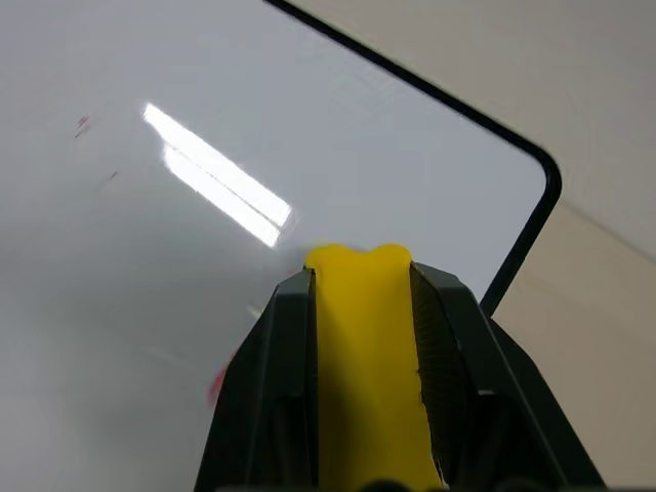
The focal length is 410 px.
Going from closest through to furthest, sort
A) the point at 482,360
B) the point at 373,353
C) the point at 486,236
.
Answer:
1. the point at 482,360
2. the point at 373,353
3. the point at 486,236

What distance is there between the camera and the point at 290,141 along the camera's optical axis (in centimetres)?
14.4

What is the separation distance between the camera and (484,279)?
0.13 m

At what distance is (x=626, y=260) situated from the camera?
14.8 cm

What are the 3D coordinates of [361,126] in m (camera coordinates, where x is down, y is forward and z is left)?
(-0.043, 0.145, -0.014)

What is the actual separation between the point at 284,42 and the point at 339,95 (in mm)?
30

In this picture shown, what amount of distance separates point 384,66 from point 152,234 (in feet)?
0.34

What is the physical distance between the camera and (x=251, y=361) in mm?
67

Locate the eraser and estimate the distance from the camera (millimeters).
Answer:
(364, 359), 93 millimeters

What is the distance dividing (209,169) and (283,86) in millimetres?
41

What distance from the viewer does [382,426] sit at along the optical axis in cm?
8.6

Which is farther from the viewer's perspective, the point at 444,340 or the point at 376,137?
the point at 376,137

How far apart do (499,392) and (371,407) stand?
0.03m

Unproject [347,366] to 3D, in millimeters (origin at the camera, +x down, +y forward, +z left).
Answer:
(27, 92, -6)

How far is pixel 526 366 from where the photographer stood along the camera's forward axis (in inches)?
2.60

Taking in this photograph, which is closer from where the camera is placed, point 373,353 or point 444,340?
point 444,340

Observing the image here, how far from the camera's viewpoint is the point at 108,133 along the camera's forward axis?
0.14m

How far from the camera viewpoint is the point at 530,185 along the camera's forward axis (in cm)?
14.2
